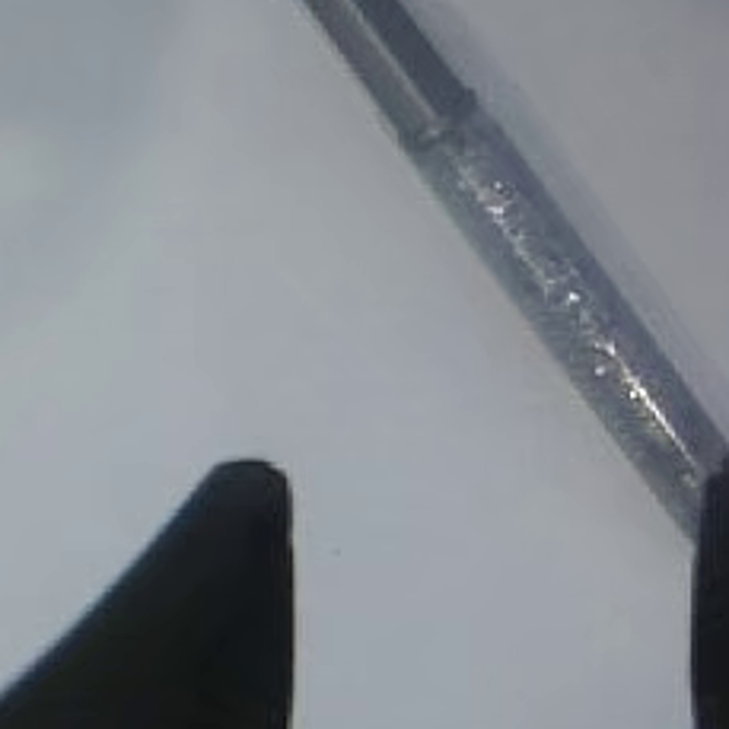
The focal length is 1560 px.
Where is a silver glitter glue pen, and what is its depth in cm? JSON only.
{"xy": [491, 192], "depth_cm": 24.1}
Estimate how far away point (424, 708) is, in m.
0.260
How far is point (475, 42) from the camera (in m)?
0.246
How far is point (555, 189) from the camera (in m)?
0.251
